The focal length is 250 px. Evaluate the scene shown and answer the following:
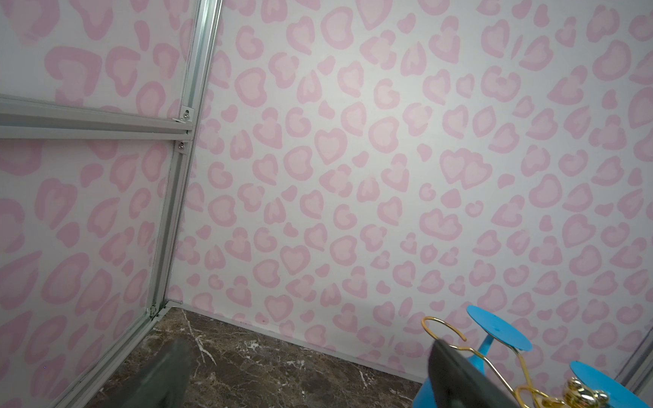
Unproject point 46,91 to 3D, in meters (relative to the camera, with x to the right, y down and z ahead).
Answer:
(-0.299, -0.112, 0.247)

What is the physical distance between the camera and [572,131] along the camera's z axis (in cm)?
59.6

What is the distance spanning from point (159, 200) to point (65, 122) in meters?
0.289

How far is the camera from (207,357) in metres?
0.493

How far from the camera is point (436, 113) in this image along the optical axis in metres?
0.571

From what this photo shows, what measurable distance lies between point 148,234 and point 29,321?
233 mm

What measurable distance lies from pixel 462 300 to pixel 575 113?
1.489 ft

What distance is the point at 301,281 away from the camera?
2.047ft

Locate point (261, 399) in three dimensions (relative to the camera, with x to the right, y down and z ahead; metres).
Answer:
(-0.123, 0.341, 0.458)

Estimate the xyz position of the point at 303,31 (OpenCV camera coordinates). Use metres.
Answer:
(-0.049, -0.326, 0.517)

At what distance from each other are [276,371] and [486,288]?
0.532 meters

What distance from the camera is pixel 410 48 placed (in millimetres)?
542

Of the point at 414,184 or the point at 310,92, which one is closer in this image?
the point at 310,92

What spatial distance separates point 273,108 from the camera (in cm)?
54.1

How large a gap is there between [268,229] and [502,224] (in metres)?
0.552

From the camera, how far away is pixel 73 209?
31.8 cm

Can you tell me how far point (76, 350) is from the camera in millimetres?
388

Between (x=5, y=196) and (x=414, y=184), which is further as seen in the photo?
(x=414, y=184)

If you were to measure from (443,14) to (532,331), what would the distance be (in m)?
0.736

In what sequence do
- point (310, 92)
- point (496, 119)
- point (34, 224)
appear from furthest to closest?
point (496, 119), point (310, 92), point (34, 224)

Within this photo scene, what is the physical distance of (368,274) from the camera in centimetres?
63.1

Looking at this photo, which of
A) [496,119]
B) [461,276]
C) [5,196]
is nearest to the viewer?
[5,196]

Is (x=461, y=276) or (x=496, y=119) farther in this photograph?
(x=461, y=276)
